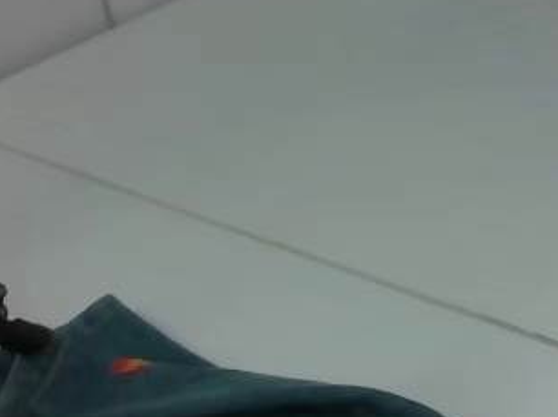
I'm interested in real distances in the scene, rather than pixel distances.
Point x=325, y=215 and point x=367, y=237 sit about 42 mm from each other.
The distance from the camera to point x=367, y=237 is 627 mm.
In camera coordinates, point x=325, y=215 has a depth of 659 mm.
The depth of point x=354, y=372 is 519 mm.
